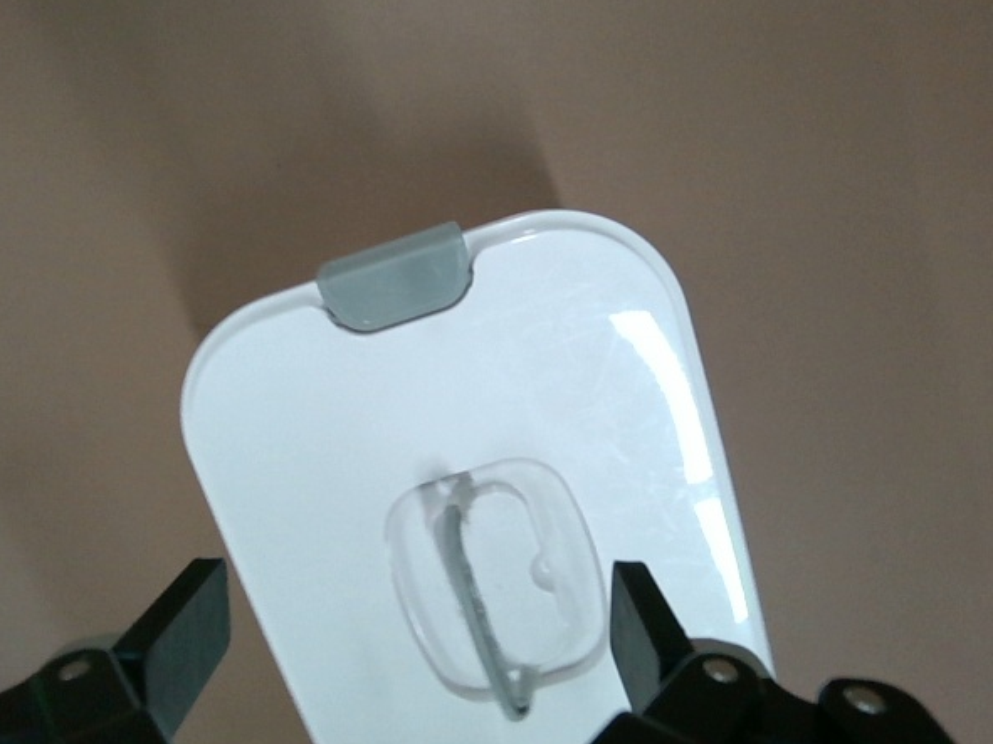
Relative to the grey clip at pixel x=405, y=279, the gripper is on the right.
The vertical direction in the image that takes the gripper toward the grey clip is up.
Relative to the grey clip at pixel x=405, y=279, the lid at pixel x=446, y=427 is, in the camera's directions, 16mm right, 64mm down and 22mm forward.
